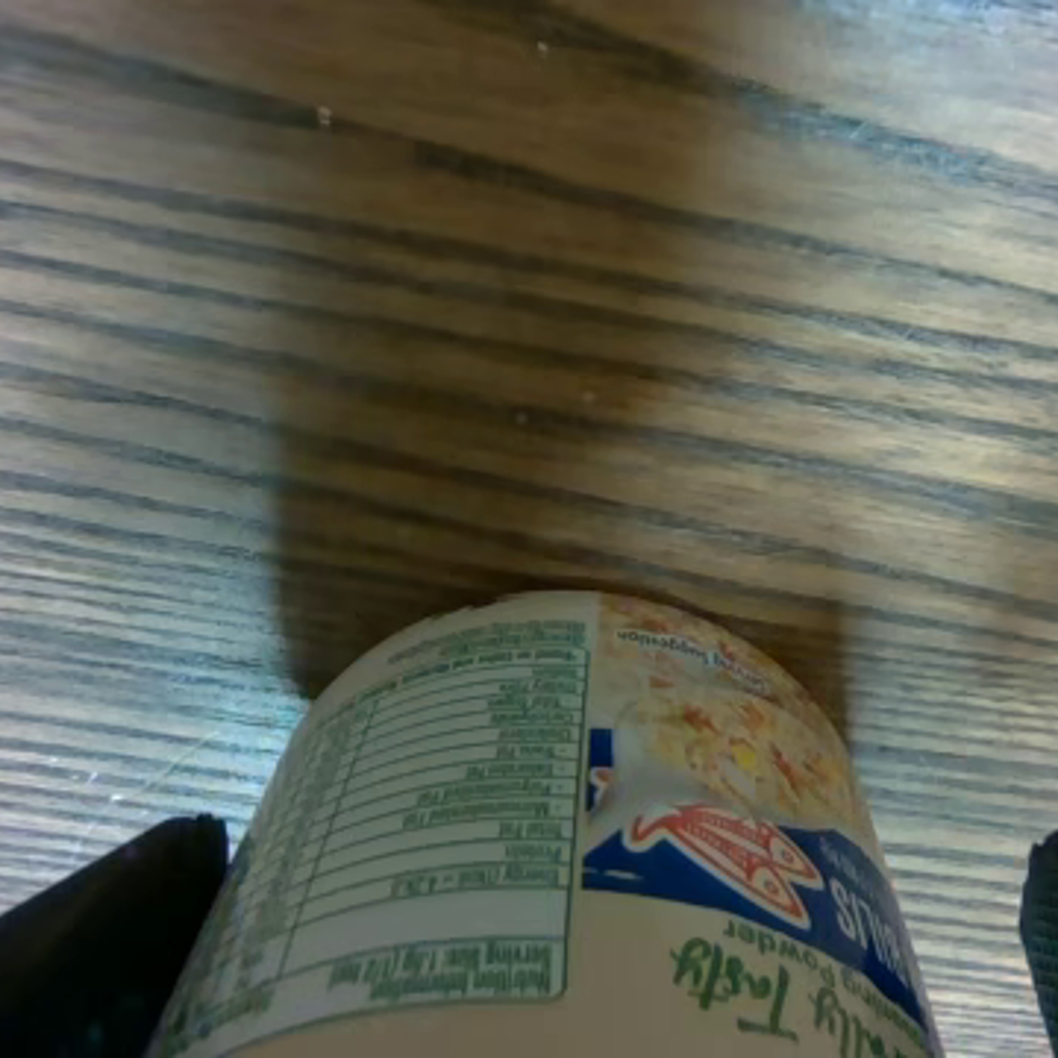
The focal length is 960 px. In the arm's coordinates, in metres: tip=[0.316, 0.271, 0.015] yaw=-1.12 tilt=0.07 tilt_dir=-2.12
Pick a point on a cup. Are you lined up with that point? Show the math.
Cup: at (577, 780)
Spot straight below the gripper: (622, 740)
Offset right in the picture: about -0.004 m
Offset up in the picture: about 0.024 m (measured in the arm's xy plane; from this camera angle, the point appears below the landing spot)
Picture right, in the arm's axes = (cos(yaw), sin(yaw)) = (cos(-1.12), sin(-1.12)) = (0.436, -0.900)
Picture up, in the arm's axes = (-sin(yaw), cos(yaw)) = (0.900, 0.436)
Move = offset right * picture right + offset up * picture up = -0.004 * (0.436, -0.900) + 0.024 * (0.900, 0.436) = (0.020, 0.014) m
New position = tip + move = (0.316, 0.271) + (0.020, 0.014) = (0.336, 0.285) m
Length of the move = sqrt(0.020^2 + 0.014^2) = 0.024 m
Lined up (within 0.02 m)? 0.024 >= 0.02, so no
